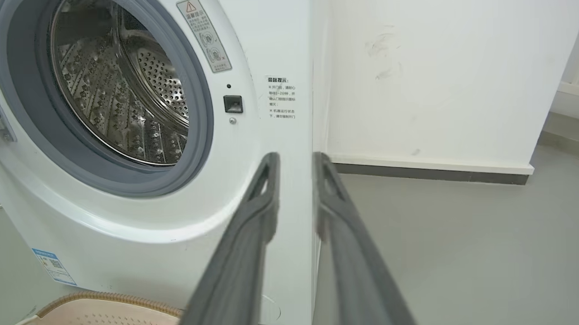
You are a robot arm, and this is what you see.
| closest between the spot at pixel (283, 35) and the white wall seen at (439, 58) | the spot at pixel (283, 35) |
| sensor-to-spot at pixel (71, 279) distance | 0.613 meters |
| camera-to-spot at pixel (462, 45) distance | 0.742 meters |
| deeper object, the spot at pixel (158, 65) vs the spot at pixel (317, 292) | the spot at pixel (158, 65) |
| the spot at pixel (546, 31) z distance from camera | 0.680 meters |
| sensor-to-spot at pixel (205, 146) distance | 0.371 meters |
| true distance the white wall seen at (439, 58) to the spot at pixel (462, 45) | 0.067 meters |
